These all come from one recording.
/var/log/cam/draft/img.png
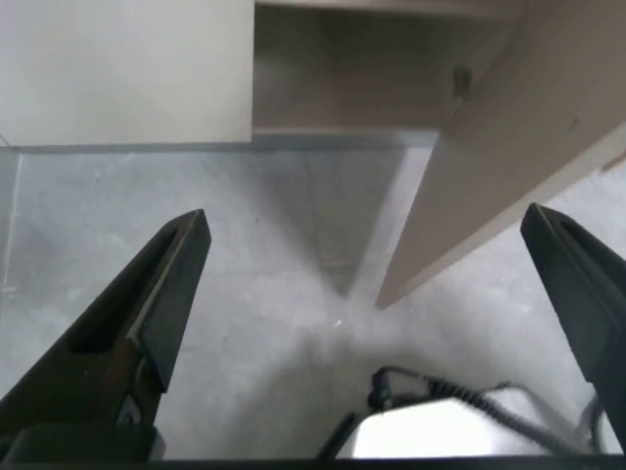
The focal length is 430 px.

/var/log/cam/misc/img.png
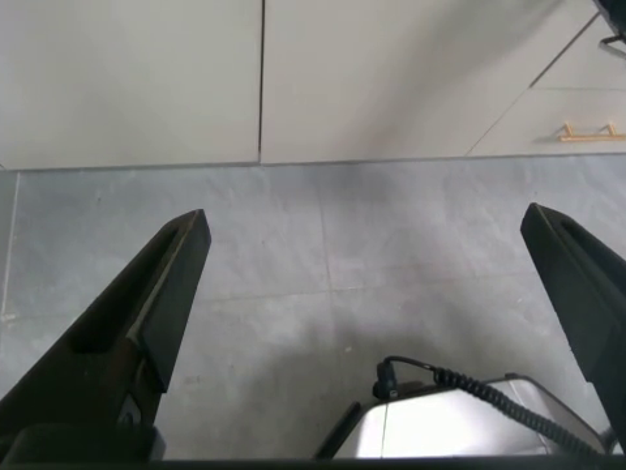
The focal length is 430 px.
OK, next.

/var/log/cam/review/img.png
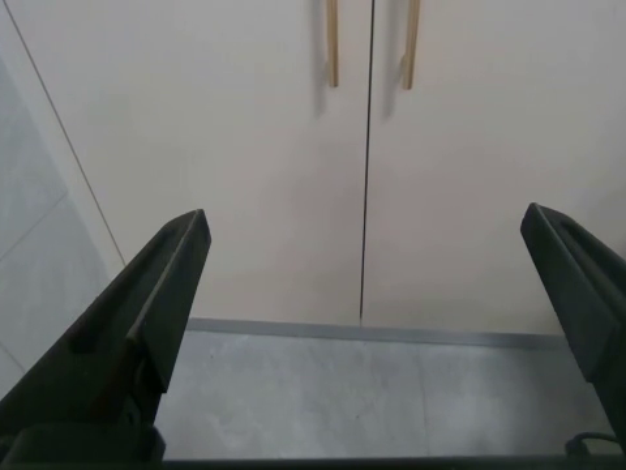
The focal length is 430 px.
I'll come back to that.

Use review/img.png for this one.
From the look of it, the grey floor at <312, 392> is 31 inches from the camera.
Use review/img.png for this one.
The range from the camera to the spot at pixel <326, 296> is 28 inches.
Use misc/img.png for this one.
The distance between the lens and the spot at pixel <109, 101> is 22 inches.
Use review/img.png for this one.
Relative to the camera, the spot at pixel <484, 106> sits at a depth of 19 inches.
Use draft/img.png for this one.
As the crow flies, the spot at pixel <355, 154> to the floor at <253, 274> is 14 inches.
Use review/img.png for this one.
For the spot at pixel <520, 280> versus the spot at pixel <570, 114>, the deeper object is the spot at pixel <520, 280>.
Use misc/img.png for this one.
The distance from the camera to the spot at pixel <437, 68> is 22 inches.
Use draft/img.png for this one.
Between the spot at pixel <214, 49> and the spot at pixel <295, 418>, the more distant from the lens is the spot at pixel <295, 418>.
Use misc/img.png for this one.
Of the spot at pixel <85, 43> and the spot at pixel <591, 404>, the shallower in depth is the spot at pixel <85, 43>.
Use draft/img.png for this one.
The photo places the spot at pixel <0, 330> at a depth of 28 inches.
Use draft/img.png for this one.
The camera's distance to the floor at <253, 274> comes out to 32 inches.
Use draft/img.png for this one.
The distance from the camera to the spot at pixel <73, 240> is 31 inches.
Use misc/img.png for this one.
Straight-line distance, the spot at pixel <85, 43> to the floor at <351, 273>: 22 inches.
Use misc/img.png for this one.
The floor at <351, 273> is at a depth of 32 inches.
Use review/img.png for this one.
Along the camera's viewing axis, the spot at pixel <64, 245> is 25 inches out.
